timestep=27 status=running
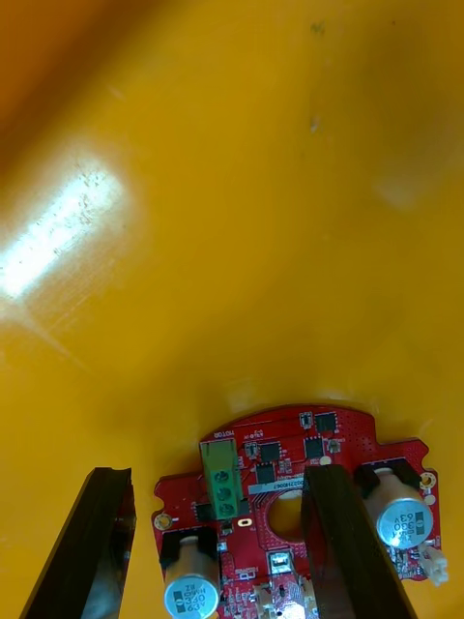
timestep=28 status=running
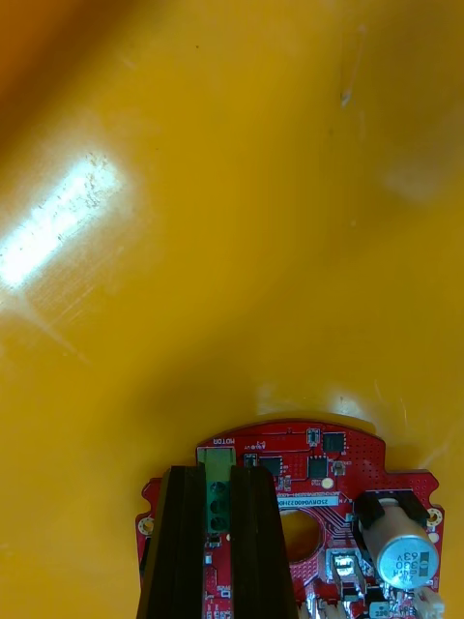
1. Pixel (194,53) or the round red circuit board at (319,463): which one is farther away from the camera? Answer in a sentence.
It's the round red circuit board at (319,463).
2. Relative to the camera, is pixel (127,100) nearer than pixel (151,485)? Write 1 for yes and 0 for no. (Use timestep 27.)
1
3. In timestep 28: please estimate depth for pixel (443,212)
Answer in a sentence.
Pixel (443,212) sits about 9.0 cm away.
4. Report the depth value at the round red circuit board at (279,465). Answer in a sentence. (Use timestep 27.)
The camera is 11.6 cm from the round red circuit board at (279,465).
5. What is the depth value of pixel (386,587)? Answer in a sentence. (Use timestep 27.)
The camera is 6.7 cm from pixel (386,587).
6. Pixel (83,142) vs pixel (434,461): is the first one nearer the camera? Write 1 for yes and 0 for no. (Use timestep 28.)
1
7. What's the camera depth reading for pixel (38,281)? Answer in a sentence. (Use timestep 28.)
I'd say 9.1 cm.
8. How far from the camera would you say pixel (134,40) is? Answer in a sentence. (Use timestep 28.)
Pixel (134,40) sits about 7.6 cm away.
